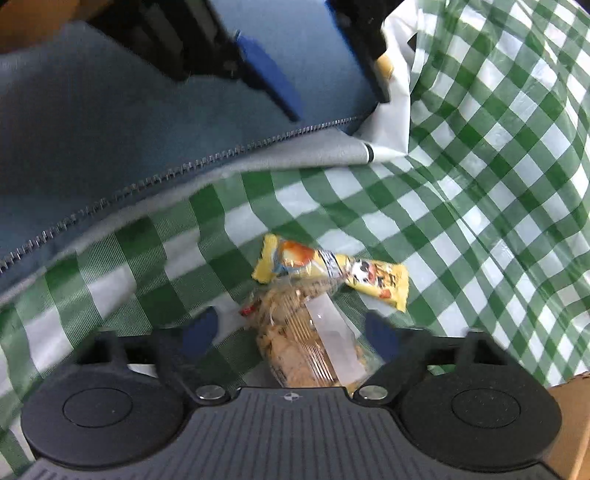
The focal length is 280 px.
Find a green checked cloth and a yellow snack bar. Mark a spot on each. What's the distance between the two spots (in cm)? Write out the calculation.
Green checked cloth: pixel (484, 209), depth ≈ 31.3 cm
Yellow snack bar: pixel (384, 280), depth ≈ 19.6 cm
Offset in the image plane ≈ 21.3 cm
Depth offset = 31.3 - 19.6 = 11.7 cm
Straight-line distance = √(offset in the image plane² + depth offset²) = √(21.3² + 11.7²) = 24.3 cm
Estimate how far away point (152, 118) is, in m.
0.141
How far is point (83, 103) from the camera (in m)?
0.099
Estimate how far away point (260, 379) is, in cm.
16.1
